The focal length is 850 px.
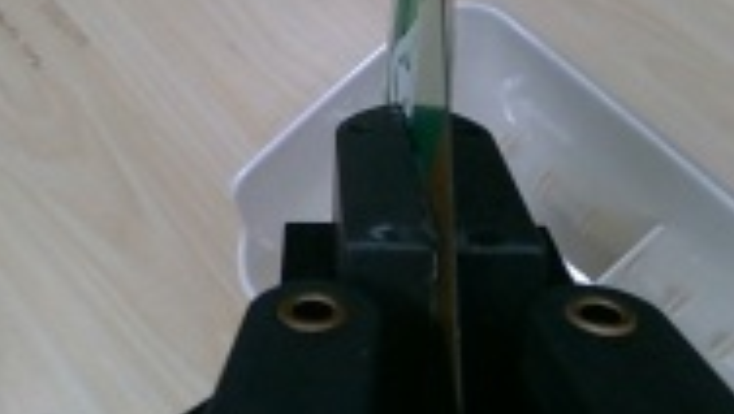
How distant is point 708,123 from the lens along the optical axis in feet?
1.328

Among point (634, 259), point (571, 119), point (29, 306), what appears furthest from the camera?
point (29, 306)

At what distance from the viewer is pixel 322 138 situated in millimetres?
335

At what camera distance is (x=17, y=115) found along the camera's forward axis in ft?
1.376

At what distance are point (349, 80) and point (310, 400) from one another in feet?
0.864

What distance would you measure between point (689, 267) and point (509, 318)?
30.0 centimetres

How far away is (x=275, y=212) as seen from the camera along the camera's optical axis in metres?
0.346

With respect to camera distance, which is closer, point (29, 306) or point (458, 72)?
point (458, 72)

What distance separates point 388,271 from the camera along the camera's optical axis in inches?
3.15

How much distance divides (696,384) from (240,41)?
0.385 metres

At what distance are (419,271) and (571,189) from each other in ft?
0.989

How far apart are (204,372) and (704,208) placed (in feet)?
0.706

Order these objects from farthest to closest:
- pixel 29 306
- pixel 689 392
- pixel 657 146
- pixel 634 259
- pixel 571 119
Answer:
pixel 29 306
pixel 634 259
pixel 571 119
pixel 657 146
pixel 689 392

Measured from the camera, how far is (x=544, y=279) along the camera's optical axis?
3.14 inches

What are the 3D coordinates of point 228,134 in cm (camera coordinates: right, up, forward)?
(-6.8, 3.6, 41.2)

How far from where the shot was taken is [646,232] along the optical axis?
35.1 cm

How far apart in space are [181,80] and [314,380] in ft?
1.235

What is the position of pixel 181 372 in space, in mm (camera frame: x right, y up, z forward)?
(-82, -72, 379)

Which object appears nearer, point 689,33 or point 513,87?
point 513,87

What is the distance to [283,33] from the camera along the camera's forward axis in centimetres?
42.7

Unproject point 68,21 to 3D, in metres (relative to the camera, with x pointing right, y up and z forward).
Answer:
(-0.159, 0.098, 0.434)

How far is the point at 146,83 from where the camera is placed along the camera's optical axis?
0.422 meters

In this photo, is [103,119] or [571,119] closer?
[571,119]
